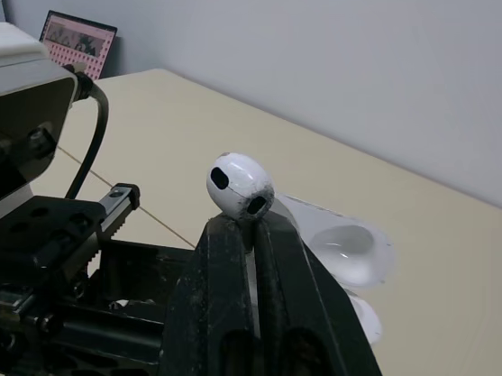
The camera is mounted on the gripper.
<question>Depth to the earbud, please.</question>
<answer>Approximately 87 millimeters</answer>
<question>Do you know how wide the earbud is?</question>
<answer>Approximately 18 millimeters</answer>
